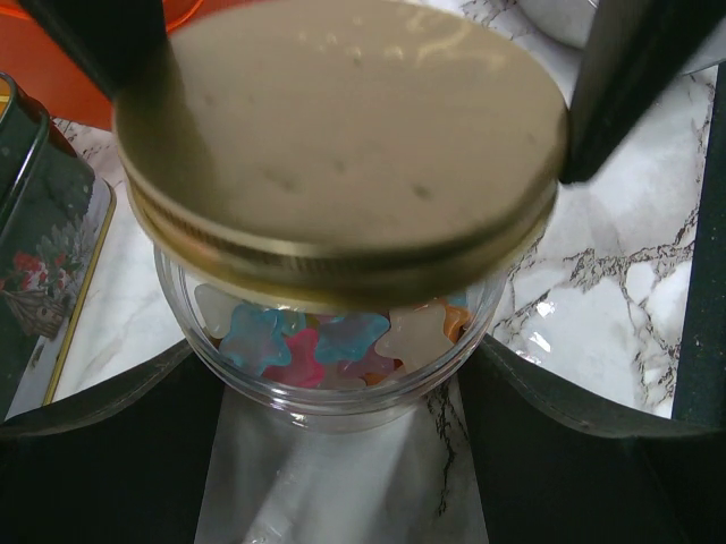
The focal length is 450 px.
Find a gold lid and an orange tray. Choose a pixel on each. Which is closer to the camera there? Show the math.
Gold lid: pixel (329, 153), depth ≈ 7.1 cm
Orange tray: pixel (34, 61), depth ≈ 16.5 cm
Comparison: 7.1 < 16.5
Answer: gold lid
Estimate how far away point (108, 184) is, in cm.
17.9
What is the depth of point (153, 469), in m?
0.09
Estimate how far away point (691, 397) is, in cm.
14.6
